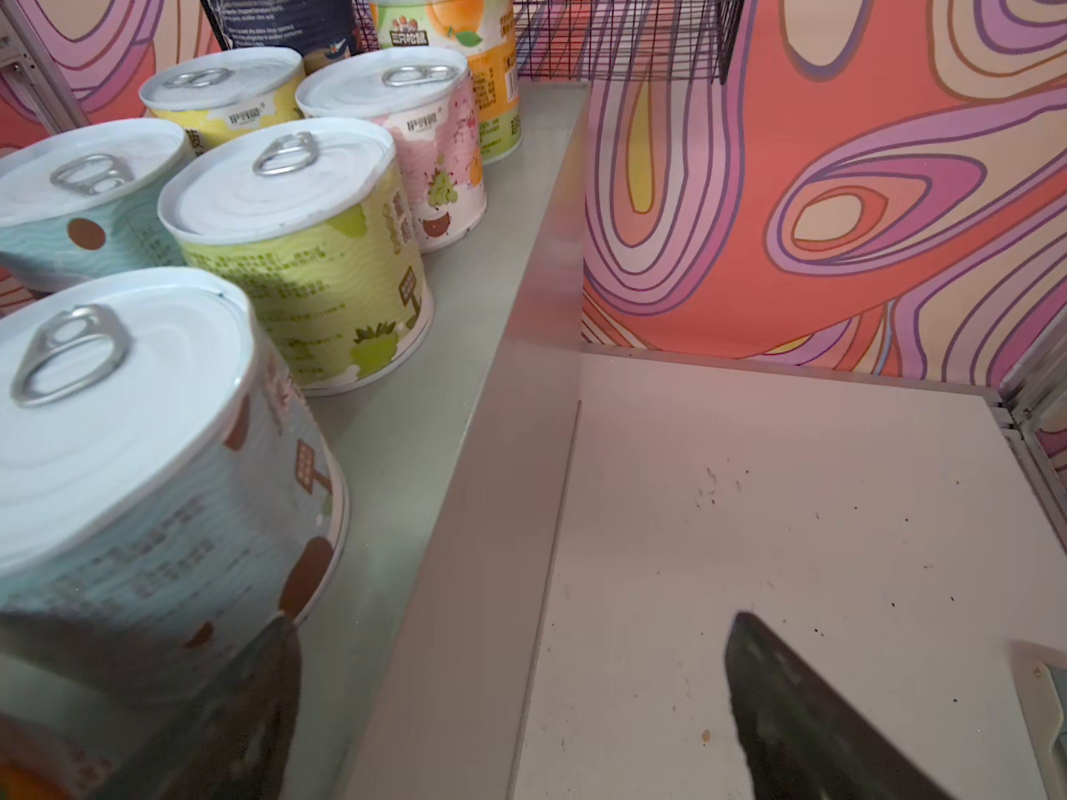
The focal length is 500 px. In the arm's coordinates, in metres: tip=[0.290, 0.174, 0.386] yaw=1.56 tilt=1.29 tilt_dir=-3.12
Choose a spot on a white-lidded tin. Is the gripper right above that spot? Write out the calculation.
White-lidded tin: at (90, 486)
Spot straight below the gripper: below the picture
Error right in the picture ≈ -0.067 m
Error up in the picture ≈ 0.014 m
Picture right, in the arm's axes = (cos(yaw), sin(yaw)) = (cos(1.56), sin(1.56)) = (0.011, 1.000)
Picture up, in the arm's axes = (-sin(yaw), cos(yaw)) = (-1.000, 0.011)
Move = error right × picture right + error up × picture up = -0.067 × (0.011, 1.000) + 0.014 × (-1.000, 0.011) = (-0.015, -0.067) m
New position = tip + move = (0.290, 0.174) + (-0.015, -0.067) = (0.275, 0.107) m
Length of the move = √((-0.015)² + (-0.067)²) = 0.069 m
Lined up (within 0.02 m)? 0.069 ≥ 0.02, so no
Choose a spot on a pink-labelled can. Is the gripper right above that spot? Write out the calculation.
Pink-labelled can: at (407, 90)
Spot straight below the gripper: below the picture
Error right in the picture ≈ -0.034 m
Error up in the picture ≈ 0.189 m
Picture right, in the arm's axes = (cos(yaw), sin(yaw)) = (cos(1.56), sin(1.56)) = (0.011, 1.000)
Picture up, in the arm's axes = (-sin(yaw), cos(yaw)) = (-1.000, 0.011)
Move = error right × picture right + error up × picture up = -0.034 × (0.011, 1.000) + 0.189 × (-1.000, 0.011) = (-0.189, -0.032) m
New position = tip + move = (0.290, 0.174) + (-0.189, -0.032) = (0.101, 0.142) m
Length of the move = √((-0.189)² + (-0.032)²) = 0.192 m
Lined up (within 0.02 m)? 0.192 ≥ 0.02, so no
